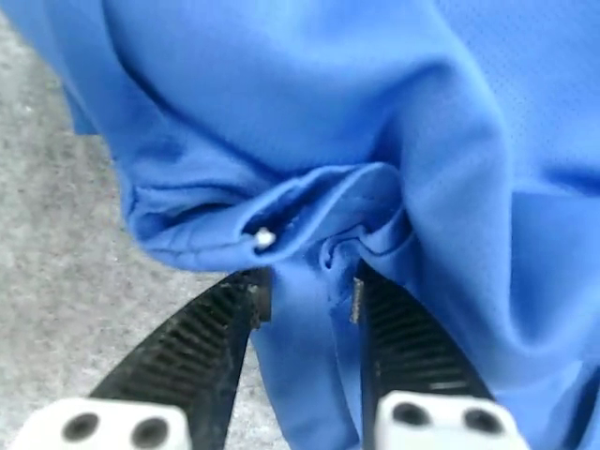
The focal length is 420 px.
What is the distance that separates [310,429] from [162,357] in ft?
0.269

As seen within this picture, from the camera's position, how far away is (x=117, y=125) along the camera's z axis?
110 millimetres

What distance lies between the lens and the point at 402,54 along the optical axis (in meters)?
0.098

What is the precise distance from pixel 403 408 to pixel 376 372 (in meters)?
0.011

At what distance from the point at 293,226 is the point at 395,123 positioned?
0.124 feet

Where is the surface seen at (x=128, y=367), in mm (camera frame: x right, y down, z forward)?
(-34, 31, 89)

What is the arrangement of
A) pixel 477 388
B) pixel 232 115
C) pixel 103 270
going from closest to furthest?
1. pixel 477 388
2. pixel 232 115
3. pixel 103 270

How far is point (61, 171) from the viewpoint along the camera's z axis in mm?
128

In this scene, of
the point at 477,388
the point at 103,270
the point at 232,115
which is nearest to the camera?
the point at 477,388

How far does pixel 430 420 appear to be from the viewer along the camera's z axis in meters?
0.074

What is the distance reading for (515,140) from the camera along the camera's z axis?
0.112 m

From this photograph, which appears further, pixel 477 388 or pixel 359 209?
pixel 359 209

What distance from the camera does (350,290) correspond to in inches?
5.18

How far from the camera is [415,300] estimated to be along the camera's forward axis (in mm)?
112

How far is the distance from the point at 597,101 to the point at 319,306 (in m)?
0.094

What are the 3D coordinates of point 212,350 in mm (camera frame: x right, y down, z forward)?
(-18, 29, 95)

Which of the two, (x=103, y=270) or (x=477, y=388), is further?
(x=103, y=270)

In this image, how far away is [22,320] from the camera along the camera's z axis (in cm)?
15.3

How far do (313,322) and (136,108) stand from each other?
0.081 meters

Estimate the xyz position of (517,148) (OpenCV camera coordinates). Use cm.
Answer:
(5.9, -1.9, 11.2)

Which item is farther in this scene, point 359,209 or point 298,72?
point 359,209

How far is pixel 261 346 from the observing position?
0.461ft
